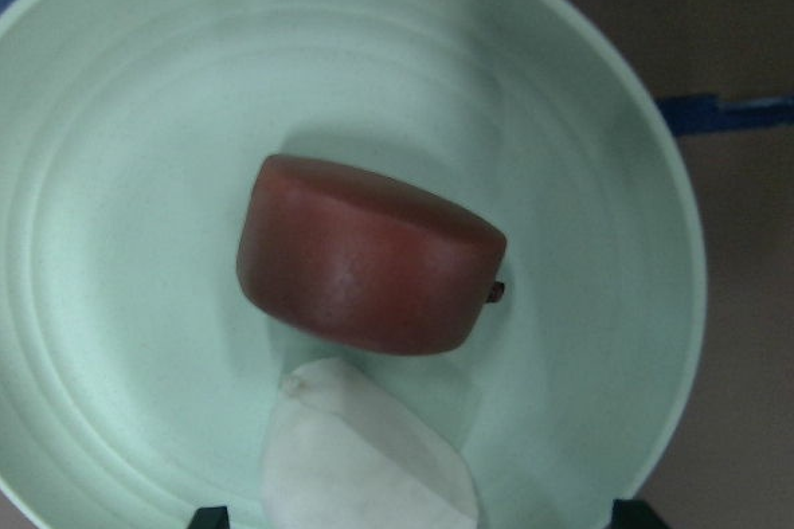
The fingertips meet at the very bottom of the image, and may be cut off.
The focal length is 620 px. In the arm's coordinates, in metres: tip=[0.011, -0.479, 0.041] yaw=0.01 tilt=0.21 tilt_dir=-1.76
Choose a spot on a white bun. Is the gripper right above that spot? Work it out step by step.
White bun: pixel (367, 498)
Spot straight below the gripper: (415, 499)
Error right in the picture ≈ -0.013 m
Error up in the picture ≈ 0.002 m
Picture right, in the arm's axes = (cos(yaw), sin(yaw)) = (cos(0.01), sin(0.01)) = (1.000, 0.010)
Picture up, in the arm's axes = (-sin(yaw), cos(yaw)) = (-0.010, 1.000)
Move = error right * picture right + error up * picture up = -0.013 * (1.000, 0.010) + 0.002 * (-0.010, 1.000) = (-0.013, 0.002) m
New position = tip + move = (0.011, -0.479) + (-0.013, 0.002) = (-0.002, -0.477) m
Distance to move = sqrt((-0.013)^2 + 0.002^2) = 0.013 m
Lined up (within 0.02 m)? 0.013 < 0.02, so yes
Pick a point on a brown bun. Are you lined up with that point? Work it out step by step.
Brown bun: pixel (364, 255)
Spot straight below the gripper: (415, 499)
Error right in the picture ≈ -0.011 m
Error up in the picture ≈ 0.073 m
Picture right, in the arm's axes = (cos(yaw), sin(yaw)) = (cos(0.01), sin(0.01)) = (1.000, 0.010)
Picture up, in the arm's axes = (-sin(yaw), cos(yaw)) = (-0.010, 1.000)
Move = error right * picture right + error up * picture up = -0.011 * (1.000, 0.010) + 0.073 * (-0.010, 1.000) = (-0.012, 0.073) m
New position = tip + move = (0.011, -0.479) + (-0.012, 0.073) = (-0.001, -0.406) m
Distance to move = sqrt((-0.012)^2 + 0.073^2) = 0.074 m
Lined up (within 0.02 m)? 0.074 >= 0.02, so no
